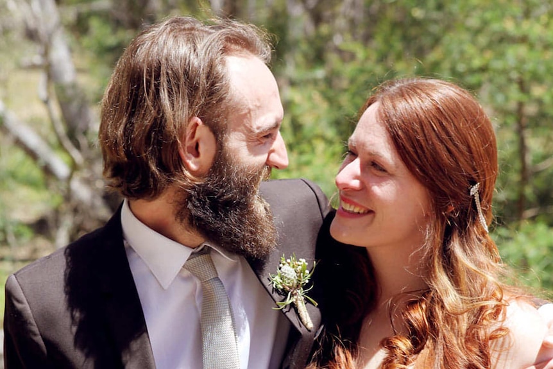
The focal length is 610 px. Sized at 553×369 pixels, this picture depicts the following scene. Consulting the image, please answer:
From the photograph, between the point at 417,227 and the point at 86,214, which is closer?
the point at 417,227

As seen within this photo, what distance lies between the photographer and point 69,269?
2.57 metres

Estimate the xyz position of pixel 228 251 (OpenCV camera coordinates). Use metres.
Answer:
(-0.21, 0.30, 2.72)

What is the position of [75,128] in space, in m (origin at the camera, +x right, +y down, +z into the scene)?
(-2.54, -0.71, 7.75)

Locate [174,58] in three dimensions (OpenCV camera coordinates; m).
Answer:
(-0.43, -0.54, 2.63)

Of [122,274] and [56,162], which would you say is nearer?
[122,274]

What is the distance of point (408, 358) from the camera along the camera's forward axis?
2.47 metres

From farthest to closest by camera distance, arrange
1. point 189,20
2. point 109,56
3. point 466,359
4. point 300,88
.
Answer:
point 109,56 > point 300,88 > point 189,20 > point 466,359

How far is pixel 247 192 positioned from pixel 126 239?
0.59 metres

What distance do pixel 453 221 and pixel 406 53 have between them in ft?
14.0

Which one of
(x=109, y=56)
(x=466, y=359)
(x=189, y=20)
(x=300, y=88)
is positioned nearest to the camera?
(x=466, y=359)

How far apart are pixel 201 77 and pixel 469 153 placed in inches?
46.0

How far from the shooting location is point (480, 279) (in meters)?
2.56

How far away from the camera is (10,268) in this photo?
7246 millimetres

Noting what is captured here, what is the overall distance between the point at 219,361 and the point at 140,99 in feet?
3.78

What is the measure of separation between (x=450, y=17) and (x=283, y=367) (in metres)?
5.09

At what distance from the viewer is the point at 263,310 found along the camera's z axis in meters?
2.82

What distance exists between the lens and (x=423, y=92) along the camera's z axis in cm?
256

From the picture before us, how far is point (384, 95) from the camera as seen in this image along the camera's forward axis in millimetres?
2660

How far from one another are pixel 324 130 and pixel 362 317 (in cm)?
335

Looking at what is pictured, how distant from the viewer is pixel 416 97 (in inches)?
100

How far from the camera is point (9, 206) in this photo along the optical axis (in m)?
7.80

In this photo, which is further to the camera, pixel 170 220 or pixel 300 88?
pixel 300 88
